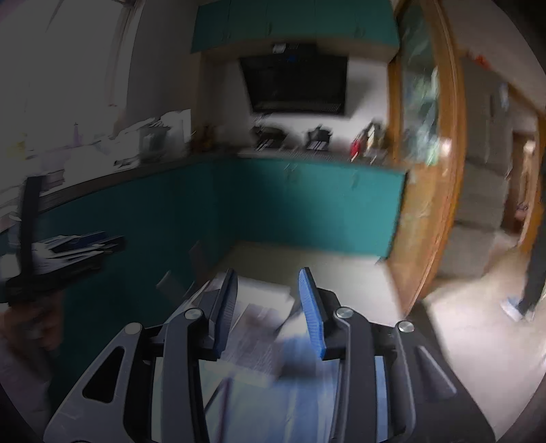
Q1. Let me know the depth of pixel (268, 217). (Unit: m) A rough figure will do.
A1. 1.7 m

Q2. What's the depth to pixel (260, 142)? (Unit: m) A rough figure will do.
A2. 1.7 m

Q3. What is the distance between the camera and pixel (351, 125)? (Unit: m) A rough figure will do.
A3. 1.7 m

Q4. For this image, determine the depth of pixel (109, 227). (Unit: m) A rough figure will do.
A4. 0.6 m

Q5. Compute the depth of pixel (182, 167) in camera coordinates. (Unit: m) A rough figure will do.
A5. 1.0 m

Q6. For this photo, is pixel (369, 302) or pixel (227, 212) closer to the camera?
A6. pixel (369, 302)

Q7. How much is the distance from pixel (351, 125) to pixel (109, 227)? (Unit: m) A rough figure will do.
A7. 1.9 m

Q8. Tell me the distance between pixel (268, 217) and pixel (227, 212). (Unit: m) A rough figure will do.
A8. 0.3 m

